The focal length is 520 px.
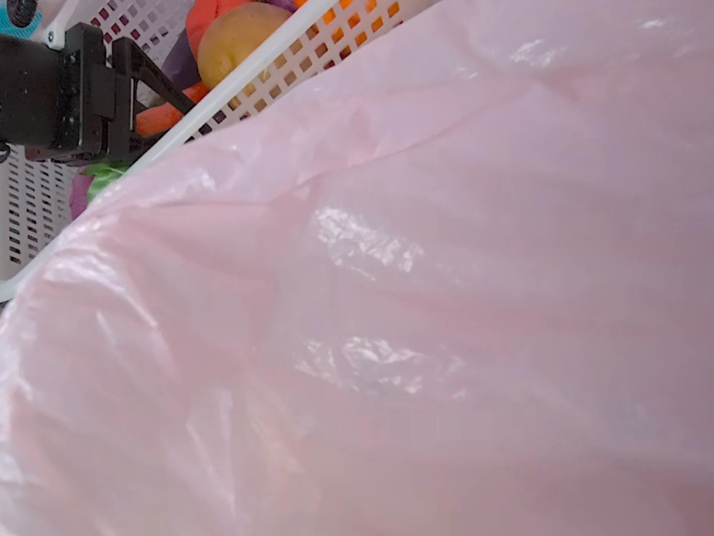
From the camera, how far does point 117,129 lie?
11.40 inches

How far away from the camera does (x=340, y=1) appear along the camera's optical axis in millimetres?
270

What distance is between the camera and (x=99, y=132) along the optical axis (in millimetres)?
281

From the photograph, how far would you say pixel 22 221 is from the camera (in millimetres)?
352

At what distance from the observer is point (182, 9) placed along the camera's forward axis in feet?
1.50

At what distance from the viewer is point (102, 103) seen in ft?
0.92

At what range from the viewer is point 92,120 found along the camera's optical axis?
27.7 cm

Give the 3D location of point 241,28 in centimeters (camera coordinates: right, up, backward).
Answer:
(-7.2, 13.5, -32.1)

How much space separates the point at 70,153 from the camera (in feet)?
0.92

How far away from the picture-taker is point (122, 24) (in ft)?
1.46
